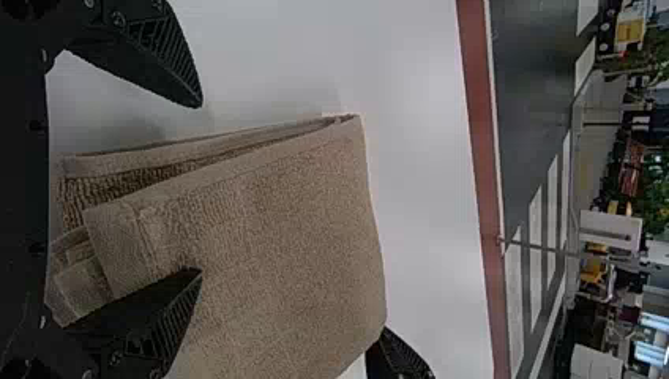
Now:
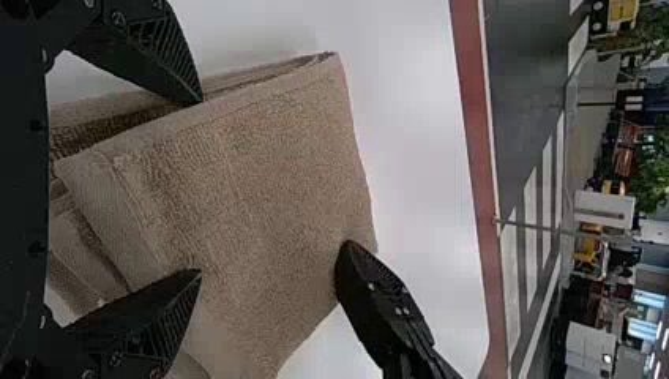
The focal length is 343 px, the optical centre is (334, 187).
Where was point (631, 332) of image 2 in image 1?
[638, 356]
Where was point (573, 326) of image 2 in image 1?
[578, 348]
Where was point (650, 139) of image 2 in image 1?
[658, 160]
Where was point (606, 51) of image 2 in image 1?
[613, 71]
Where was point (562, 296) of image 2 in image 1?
[567, 316]
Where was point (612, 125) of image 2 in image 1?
[619, 145]
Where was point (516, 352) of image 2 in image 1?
[520, 373]
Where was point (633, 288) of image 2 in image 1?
[640, 310]
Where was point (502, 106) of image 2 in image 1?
[508, 125]
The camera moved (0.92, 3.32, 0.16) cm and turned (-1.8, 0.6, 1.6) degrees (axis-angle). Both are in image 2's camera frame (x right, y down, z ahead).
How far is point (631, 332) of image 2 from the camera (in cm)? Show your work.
In image 1: (638, 356)
Lens distortion: small
Corrected for the turn = (638, 356) rotated by (1.8, -0.6, -1.6) degrees = (632, 333)
Shift in x = 632 - 631 = 1 px, too small to triangulate
Depth ≈ 661.4 cm
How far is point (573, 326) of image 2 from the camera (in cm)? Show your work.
In image 1: (578, 348)
Lens distortion: small
Corrected for the turn = (578, 348) rotated by (1.8, -0.6, -1.6) degrees = (573, 327)
Shift in y = 327 - 326 = 1 px, too small to triangulate
Depth ≈ 601.8 cm
